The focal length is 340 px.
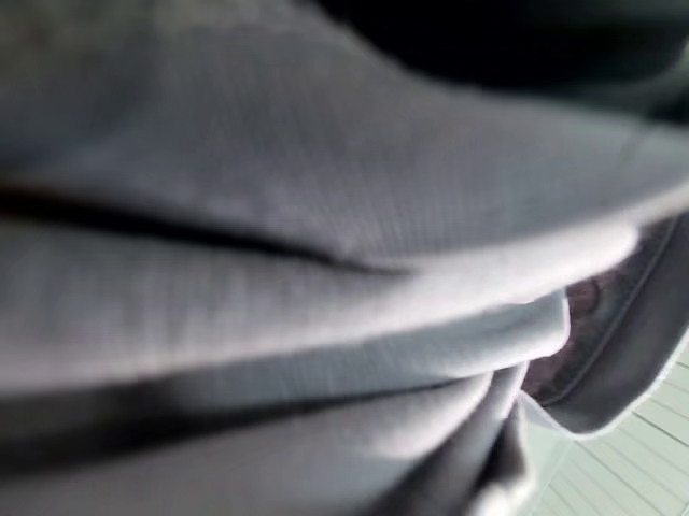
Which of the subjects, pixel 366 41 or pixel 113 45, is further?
pixel 366 41

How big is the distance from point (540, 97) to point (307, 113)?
4.8cm

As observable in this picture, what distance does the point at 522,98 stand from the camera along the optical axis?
6.2 cm

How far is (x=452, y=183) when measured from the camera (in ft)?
0.146

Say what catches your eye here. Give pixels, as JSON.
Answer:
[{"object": "grey garment", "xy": [323, 268]}]

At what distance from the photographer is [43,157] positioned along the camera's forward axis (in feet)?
0.117

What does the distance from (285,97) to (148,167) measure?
0.018 metres

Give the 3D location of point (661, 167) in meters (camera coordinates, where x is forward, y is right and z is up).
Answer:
(0.048, 0.044, 0.016)

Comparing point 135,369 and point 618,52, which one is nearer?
point 135,369

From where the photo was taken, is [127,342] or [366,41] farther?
[366,41]

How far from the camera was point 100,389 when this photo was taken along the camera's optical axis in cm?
3.8

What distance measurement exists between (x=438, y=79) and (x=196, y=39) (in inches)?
1.56

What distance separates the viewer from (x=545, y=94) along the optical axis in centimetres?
6.3

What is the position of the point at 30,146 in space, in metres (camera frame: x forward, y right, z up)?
(0.035, -0.034, 0.014)

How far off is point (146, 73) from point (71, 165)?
0.043 ft

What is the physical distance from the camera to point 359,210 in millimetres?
43

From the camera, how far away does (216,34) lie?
3.9 cm

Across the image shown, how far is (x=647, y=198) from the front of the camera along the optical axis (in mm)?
49
